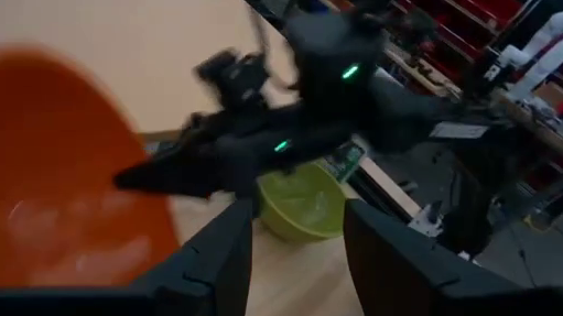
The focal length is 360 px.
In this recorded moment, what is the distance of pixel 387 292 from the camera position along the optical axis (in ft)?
0.255

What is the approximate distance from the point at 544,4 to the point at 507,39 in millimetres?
488

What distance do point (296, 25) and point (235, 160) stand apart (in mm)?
125

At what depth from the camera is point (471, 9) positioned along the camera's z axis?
4270 millimetres

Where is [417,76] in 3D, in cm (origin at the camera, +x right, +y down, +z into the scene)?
(110.0, -66.3, 291.5)

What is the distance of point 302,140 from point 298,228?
0.257 metres

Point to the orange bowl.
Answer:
(26, 174)

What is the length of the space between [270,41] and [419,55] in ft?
7.786

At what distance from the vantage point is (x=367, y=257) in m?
0.088

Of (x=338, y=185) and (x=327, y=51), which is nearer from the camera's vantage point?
(x=327, y=51)

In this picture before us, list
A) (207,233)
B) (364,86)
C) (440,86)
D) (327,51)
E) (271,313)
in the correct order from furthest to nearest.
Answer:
1. (440,86)
2. (271,313)
3. (364,86)
4. (327,51)
5. (207,233)

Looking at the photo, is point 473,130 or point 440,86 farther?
point 440,86

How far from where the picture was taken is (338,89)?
0.280m

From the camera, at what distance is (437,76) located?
3165 mm

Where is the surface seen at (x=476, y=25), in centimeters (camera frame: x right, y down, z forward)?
(231.8, -157.5, 425.9)

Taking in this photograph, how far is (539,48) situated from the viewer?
2371 millimetres

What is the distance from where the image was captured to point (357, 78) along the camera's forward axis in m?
0.283

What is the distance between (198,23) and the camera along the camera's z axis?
103.9 centimetres
